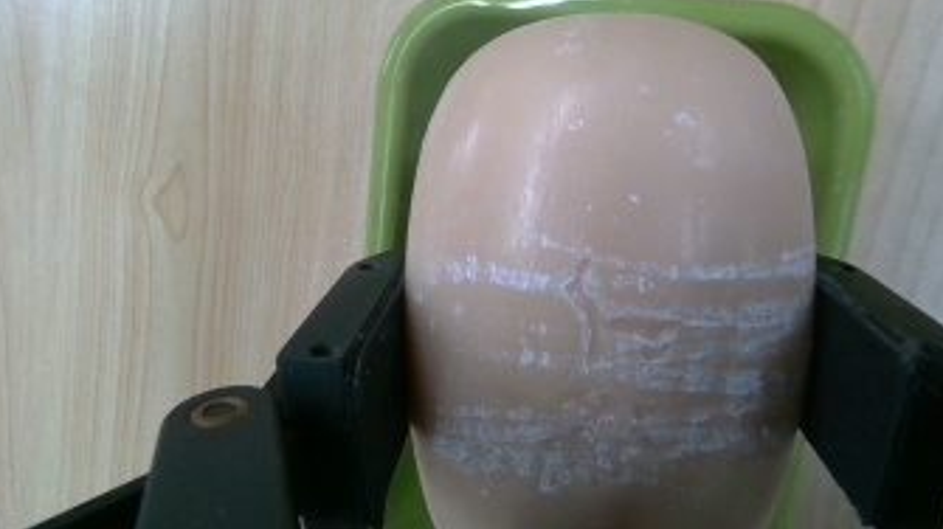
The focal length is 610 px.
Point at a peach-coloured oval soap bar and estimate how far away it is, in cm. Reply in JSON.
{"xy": [612, 257], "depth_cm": 6.8}
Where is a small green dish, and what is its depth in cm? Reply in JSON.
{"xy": [474, 9], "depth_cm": 11.7}
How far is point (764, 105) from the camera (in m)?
0.075
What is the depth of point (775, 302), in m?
0.073
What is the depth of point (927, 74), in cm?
13.5
